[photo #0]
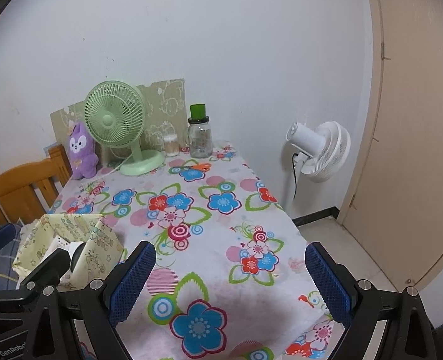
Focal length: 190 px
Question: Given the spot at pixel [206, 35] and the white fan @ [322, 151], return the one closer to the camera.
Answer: spot at pixel [206, 35]

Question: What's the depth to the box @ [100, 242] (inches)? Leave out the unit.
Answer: 10.6

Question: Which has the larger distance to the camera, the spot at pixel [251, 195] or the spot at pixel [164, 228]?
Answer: spot at pixel [251, 195]

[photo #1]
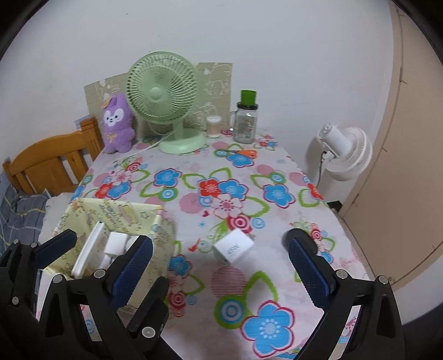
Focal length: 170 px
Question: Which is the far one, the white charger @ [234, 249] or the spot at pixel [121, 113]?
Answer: spot at pixel [121, 113]

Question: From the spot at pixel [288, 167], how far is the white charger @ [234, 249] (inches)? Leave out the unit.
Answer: 13.3

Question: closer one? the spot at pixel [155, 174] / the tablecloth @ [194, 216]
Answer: tablecloth @ [194, 216]

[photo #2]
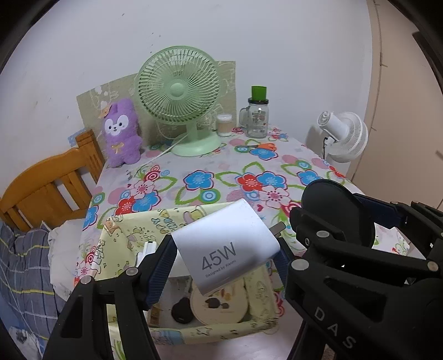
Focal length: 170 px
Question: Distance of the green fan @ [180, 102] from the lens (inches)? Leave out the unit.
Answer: 14.1

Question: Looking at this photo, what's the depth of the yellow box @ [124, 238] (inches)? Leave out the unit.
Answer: 8.7

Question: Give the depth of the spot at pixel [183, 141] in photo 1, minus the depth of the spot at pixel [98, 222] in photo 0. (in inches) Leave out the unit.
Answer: 10.9

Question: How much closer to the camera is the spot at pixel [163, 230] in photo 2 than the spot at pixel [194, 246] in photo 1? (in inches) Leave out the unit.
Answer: 2.9

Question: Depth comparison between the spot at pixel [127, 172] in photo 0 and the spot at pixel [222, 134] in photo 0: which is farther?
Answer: spot at pixel [222, 134] in photo 0

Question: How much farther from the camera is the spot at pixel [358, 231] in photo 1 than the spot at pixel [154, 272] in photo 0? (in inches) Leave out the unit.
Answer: 28.9

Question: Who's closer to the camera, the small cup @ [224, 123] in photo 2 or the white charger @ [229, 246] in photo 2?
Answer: white charger

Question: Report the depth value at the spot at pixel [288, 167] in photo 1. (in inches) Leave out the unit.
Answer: 19.3

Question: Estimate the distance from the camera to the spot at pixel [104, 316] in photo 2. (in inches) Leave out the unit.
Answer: 2.1

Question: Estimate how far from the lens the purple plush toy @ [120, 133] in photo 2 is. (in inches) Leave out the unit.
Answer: 17.3

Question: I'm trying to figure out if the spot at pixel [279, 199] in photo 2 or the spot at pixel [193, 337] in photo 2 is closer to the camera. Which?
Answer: spot at pixel [193, 337] in photo 2

